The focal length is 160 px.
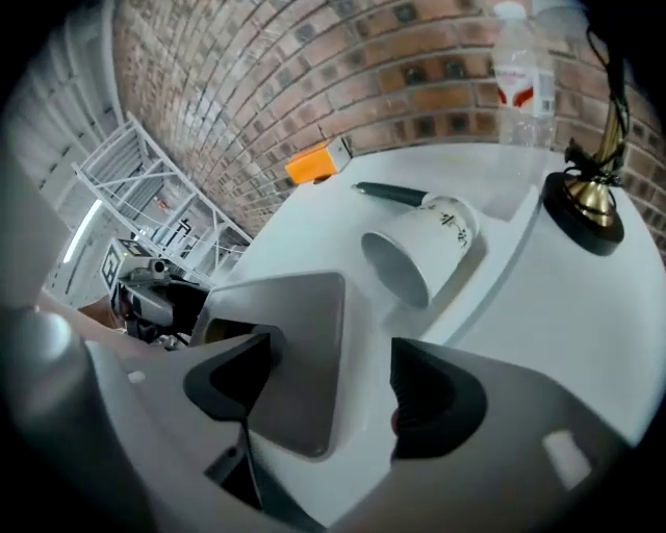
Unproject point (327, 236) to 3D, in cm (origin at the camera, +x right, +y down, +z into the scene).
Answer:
(-1.0, -4.0, 24.4)

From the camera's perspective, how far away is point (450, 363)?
4.2cm

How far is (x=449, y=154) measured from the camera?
0.744 feet

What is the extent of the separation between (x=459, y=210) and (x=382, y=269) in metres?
0.08

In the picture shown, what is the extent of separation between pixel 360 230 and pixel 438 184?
0.467 feet

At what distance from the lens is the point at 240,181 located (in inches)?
29.60

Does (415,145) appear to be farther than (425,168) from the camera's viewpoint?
Yes

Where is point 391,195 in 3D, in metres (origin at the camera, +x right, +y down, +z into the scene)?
(0.082, -0.094, 0.203)

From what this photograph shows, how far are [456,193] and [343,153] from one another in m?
0.31

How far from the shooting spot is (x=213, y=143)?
54.9 centimetres

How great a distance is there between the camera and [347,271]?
0.619 feet

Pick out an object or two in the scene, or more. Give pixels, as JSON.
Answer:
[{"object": "water bottle", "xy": [521, 77]}, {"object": "box", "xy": [292, 360]}]

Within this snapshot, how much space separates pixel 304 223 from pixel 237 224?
4.784ft

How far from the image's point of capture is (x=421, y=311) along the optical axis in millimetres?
124

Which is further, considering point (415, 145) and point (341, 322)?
point (415, 145)

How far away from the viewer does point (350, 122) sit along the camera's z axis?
0.32 meters

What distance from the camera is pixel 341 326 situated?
150 mm

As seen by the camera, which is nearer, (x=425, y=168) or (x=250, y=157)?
(x=425, y=168)
